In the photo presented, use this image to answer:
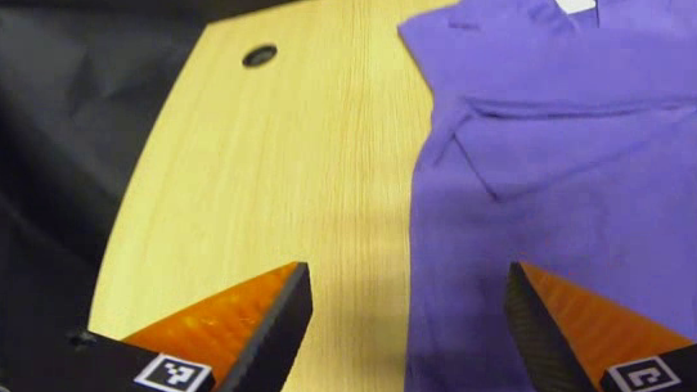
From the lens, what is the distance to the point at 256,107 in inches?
19.61

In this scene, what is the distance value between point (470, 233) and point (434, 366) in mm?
125

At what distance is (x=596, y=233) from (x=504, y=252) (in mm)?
77

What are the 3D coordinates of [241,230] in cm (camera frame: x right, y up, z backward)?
(-10.5, -4.2, -39.5)

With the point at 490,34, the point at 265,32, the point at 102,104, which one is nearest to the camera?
the point at 490,34

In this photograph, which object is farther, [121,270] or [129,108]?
[129,108]

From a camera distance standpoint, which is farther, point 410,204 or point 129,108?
point 129,108

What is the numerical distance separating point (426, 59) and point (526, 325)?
410 millimetres

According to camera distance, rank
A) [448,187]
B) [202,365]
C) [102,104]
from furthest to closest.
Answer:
[102,104], [448,187], [202,365]

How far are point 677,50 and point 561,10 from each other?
17.0 cm

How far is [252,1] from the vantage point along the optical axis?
62.3cm

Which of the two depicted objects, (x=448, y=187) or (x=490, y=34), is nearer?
(x=448, y=187)

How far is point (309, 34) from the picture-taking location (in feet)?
1.830

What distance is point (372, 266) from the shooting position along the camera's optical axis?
1.107 ft

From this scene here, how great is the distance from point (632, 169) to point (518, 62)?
7.67 inches

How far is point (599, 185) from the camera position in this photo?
0.305m

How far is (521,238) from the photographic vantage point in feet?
1.007

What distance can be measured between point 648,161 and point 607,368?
0.312m

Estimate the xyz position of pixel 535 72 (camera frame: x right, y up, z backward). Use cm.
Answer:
(20.3, 14.6, -39.2)

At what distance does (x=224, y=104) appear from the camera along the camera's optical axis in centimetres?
52.0

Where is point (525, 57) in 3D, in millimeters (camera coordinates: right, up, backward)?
(201, 174, -410)

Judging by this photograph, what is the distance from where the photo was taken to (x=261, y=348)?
0.105 meters

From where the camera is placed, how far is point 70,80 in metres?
0.668
